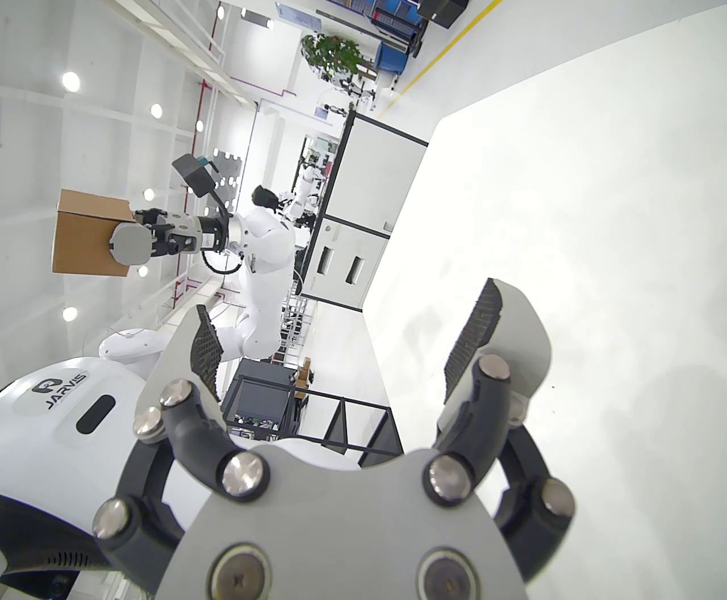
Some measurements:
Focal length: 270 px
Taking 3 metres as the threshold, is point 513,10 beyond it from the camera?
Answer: No.
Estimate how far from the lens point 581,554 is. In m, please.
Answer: 0.169 metres from the camera.
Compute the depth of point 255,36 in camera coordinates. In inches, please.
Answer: 196.8 inches from the camera.
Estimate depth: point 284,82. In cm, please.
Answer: The camera is 537.6 centimetres from point 284,82.
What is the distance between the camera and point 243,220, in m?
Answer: It's 0.478 metres away.
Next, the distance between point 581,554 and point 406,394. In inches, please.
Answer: Roughly 12.6 inches.
